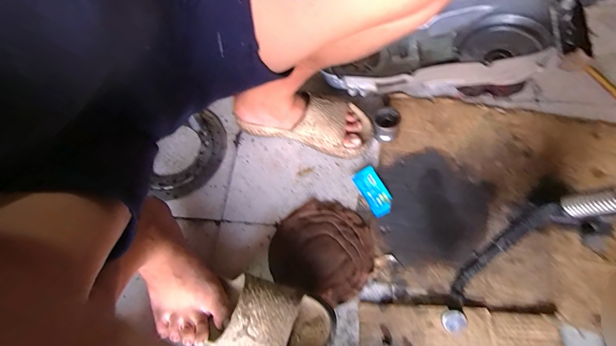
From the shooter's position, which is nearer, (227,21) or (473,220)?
(227,21)

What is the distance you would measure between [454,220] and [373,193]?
0.465 feet

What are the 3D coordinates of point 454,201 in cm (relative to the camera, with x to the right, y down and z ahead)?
(25.5, 4.9, 56.5)

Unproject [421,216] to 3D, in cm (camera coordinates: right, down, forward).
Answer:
(19.4, 7.5, 55.7)

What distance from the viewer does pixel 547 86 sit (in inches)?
26.76

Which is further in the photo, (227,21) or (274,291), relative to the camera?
(274,291)

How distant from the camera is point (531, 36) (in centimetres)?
65.5

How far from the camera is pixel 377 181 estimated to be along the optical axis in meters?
0.586

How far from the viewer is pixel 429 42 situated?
67.8 cm

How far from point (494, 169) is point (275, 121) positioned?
405 mm

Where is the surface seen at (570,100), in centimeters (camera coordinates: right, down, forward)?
(53.2, -14.8, 66.1)

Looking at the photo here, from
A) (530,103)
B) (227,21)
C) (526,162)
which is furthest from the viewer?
(530,103)

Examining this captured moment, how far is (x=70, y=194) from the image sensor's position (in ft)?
0.766

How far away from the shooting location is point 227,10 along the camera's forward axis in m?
0.318

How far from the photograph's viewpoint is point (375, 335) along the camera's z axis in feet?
1.567

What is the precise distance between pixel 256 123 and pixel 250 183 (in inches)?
4.49

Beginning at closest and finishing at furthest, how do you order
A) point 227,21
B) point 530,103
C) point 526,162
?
point 227,21 → point 526,162 → point 530,103

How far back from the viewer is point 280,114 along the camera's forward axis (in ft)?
1.865

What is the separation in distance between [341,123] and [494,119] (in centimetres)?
30.2

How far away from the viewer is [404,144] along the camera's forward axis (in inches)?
24.59

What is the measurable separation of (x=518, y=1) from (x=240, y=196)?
0.655 m

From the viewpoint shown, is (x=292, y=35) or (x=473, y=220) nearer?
(x=292, y=35)

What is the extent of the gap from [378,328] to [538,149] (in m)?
0.439
